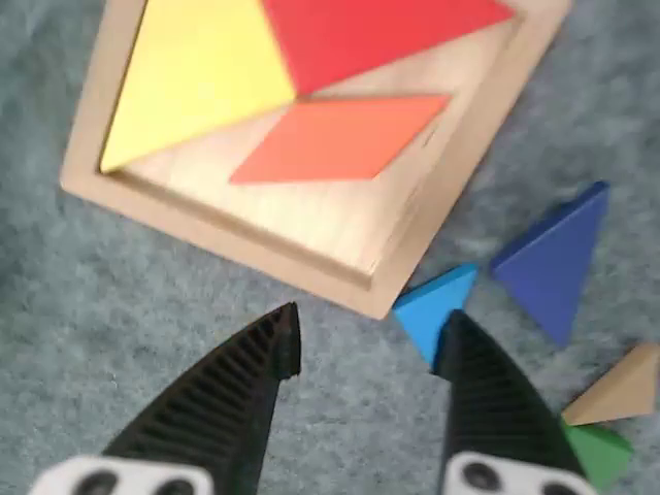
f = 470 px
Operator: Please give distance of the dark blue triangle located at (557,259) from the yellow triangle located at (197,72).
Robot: Straight line: 13.9 cm.
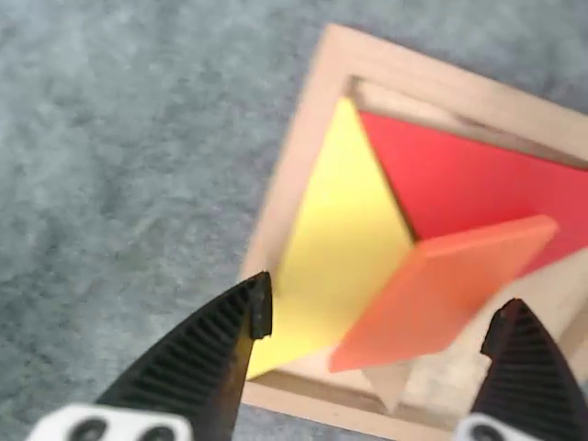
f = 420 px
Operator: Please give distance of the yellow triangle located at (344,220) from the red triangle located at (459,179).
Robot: Straight line: 3.5 cm.
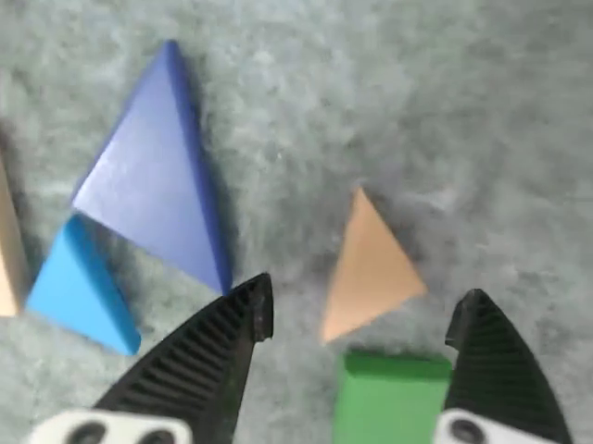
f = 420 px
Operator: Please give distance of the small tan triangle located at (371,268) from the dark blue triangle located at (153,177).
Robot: Straight line: 6.1 cm.
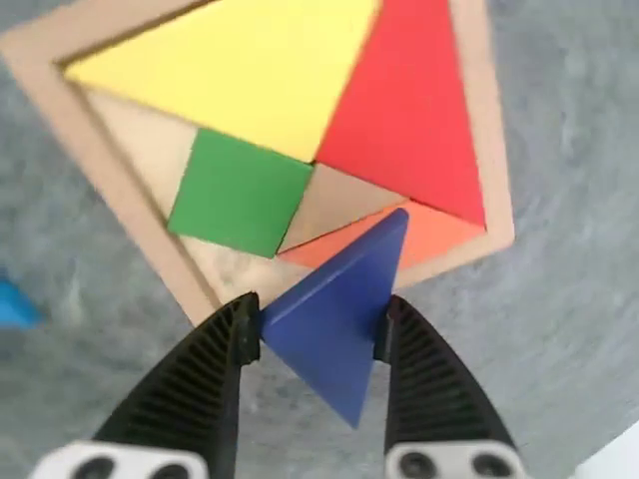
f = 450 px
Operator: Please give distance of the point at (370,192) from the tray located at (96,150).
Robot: Straight line: 9.2 cm.
